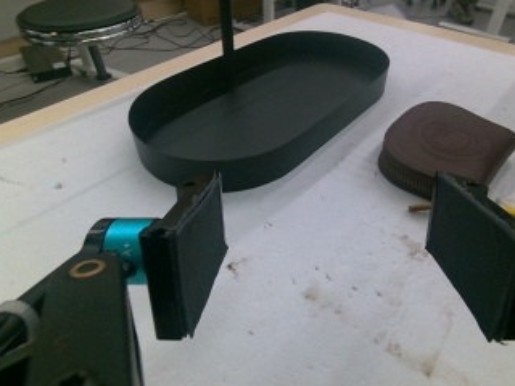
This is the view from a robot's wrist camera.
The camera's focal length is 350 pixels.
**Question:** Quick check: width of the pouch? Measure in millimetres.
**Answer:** About 83 millimetres

